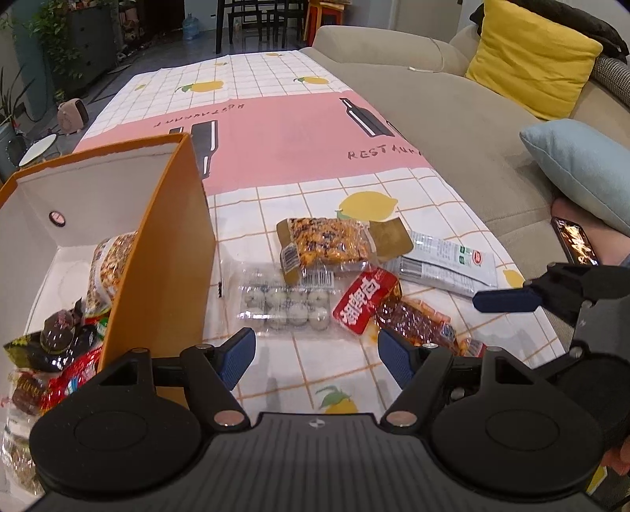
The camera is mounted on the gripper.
If I'm looking through this camera, how far away is the orange-brown pack at x=327, y=240? Roughly is fine. Say it as you would aloud. -> two hundred thirty-five millimetres
Please estimate how far the beige sofa at x=453, y=118 lies from pixel x=292, y=371. Roughly is fine. Say it as you would aloud. -> five hundred sixty-two millimetres
What's the distance to the orange box at x=165, y=244 from the camera position? Roughly is fine. Say it as you would aloud. -> one hundred forty-seven millimetres
How far would I have to move to get from the white pack at x=445, y=262 to the orange-brown pack at x=327, y=240 in a straight line? Roughly is fine. Say it as you would aloud. -> one hundred fourteen millimetres
Work out how far the white pack at x=445, y=262 is from the camera's viewpoint. Roughly is fine. Say it as you would aloud. -> two hundred fifty-five millimetres
Check the photo: how much farther is pixel x=258, y=32 than the beige sofa at x=453, y=118? Roughly is fine. Say it as you would aloud. -> two thousand two hundred sixty-five millimetres
Which sits in front relative to the camera, pixel x=299, y=406 or the dark reddish pack at x=417, y=321? -> pixel x=299, y=406
Depth to the red pack at x=366, y=299, please. Roughly is fine. Say it as you would aloud. -> two hundred twenty-four millimetres
